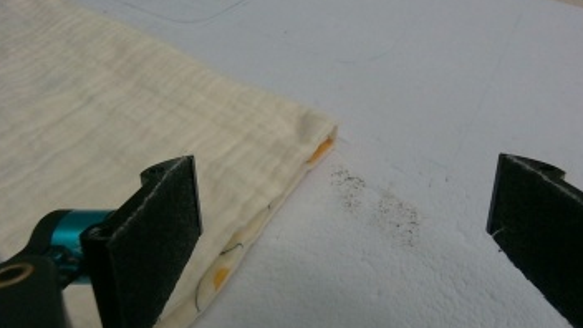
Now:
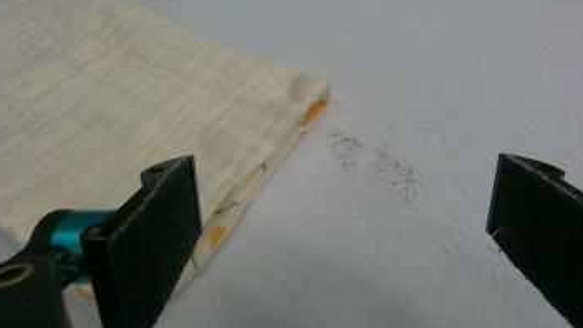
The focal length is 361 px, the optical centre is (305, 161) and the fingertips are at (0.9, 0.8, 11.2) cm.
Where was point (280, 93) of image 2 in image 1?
[288, 131]
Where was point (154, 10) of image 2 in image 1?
[166, 41]
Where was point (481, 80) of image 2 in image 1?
[485, 118]
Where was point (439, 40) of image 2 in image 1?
[444, 76]
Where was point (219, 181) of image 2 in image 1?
[224, 222]
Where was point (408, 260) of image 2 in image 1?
[410, 307]
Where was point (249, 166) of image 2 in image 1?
[255, 208]
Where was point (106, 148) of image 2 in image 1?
[114, 182]
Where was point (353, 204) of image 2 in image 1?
[356, 246]
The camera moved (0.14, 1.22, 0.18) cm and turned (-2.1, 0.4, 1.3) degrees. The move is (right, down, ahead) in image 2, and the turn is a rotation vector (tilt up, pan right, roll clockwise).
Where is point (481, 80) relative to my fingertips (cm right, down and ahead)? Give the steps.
Same point in image 1: (485, 118)
Lens distortion: small
Corrected for the turn = (485, 118) rotated by (2.1, -0.4, -1.3) degrees = (482, 101)
Parallax in y = 101 - 80 = 21 px
Pixels from centre = 101 - 161 = -60 px
Depth = (focal length * move down - pixels from centre * move ahead) / parallax = (361 * 1.22 - (-60) * 0.18) / 21 = (440.42 - (-10.8)) / 21 = 451.22 / 21 = 21.5 cm
Right of the camera = (x - centre x) * depth / focal length = (481 - 305) * 21.5 / 361 = 10.5 cm
Down from the camera = (y - centre y) * depth / focal length = (80 - 161) * 21.5 / 361 = -4.8 cm
Offset = (right, down, depth) - fingertips = (10.5, -4.8, 21.5) - (0.9, 0.8, 11.2) = (9.6, -5.6, 10.3) cm
If I closed now, would that point be between the fingertips? no
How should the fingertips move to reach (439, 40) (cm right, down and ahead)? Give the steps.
Same point in image 1: (444, 76)
Lens distortion: small
Corrected for the turn = (444, 76) rotated by (2.1, -0.4, -1.3) degrees = (440, 59)
Parallax in y = 59 - 40 = 19 px
Pixels from centre = 59 - 161 = -102 px
Depth = (focal length * move down - pixels from centre * move ahead) / parallax = (361 * 1.22 - (-102) * 0.18) / 19 = (440.42 - (-18.36)) / 19 = 458.78 / 19 = 24.1 cm
Right of the camera ≈ 9.1 cm
Down from the camera ≈ -8.1 cm
Offset = (right, down, depth) - fingertips = (9.1, -8.1, 24.1) - (0.9, 0.8, 11.2) = (8.2, -8.9, 12.9) cm
If I closed now, would that point be between the fingertips? no
